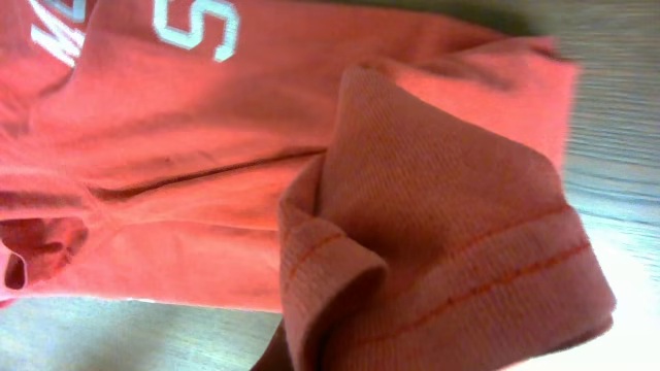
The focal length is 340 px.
Q1. Estimate depth: the surface at 250,297. No need to be exact.
A1. About 242 millimeters

Q2. Find the distance between the surface at 263,63 and the camera. No need to be exact.
A2. About 195 millimeters

Q3. More than 77 millimeters between the camera and the surface at 420,48?
A3. Yes

Q4. Is it the case that the surface at 353,40 lies farther from the camera than the surface at 211,183?
A4. No

Q5. Find out if the surface at 640,225 is farther than 350 millimeters from the camera
A5. No

Q6. Quick check: how far is the surface at 353,40 from the surface at 640,225? No need to be exact.
A6. About 176 millimeters

Q7. What's the distance from my viewpoint to the surface at 198,39? No need to be exact.
A7. About 200 millimeters

Q8. What is the Euclidean distance between the surface at 211,183 and the surface at 420,48? No need to be exact.
A8. About 149 millimeters

